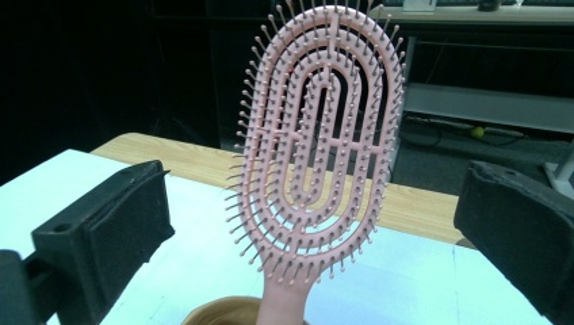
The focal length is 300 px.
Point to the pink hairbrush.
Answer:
[318,142]

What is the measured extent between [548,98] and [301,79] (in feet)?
5.32

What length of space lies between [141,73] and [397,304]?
136.3cm

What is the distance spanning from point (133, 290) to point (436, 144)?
179.8 centimetres

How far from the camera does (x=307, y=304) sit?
22.4cm

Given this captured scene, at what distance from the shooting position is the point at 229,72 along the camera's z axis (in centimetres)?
128.7

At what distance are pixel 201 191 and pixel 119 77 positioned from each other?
1.16m

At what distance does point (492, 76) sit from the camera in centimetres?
136.1

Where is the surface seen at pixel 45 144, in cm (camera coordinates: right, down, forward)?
(-85.4, -6.4, 103.3)

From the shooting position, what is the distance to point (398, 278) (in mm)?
238

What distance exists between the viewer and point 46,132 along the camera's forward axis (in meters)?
1.03

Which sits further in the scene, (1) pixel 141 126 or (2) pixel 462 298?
(1) pixel 141 126

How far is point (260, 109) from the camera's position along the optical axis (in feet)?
0.49

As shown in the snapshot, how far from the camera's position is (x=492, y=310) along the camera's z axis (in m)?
0.21

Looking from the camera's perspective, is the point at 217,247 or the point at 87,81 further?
the point at 87,81

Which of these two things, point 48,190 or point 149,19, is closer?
point 48,190

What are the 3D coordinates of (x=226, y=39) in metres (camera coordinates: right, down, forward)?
(-0.244, -0.498, 1.197)

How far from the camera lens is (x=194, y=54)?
1.21m
